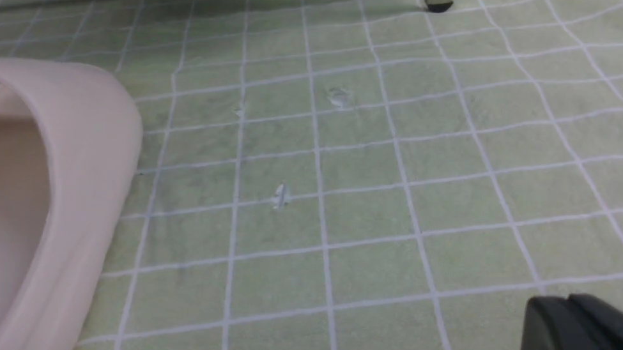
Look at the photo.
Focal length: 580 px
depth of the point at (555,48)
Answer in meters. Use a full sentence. Seen from the camera, the point at (555,48) lies at a depth of 0.435 meters.
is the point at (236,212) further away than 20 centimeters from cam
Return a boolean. True
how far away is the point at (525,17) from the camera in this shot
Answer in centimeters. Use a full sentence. The distance from the camera to the point at (525,17) is 47.9 centimeters.
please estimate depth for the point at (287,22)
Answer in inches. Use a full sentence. From the viewpoint of this photo, the point at (287,22) is 20.6 inches away.
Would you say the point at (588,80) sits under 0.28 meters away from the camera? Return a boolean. False
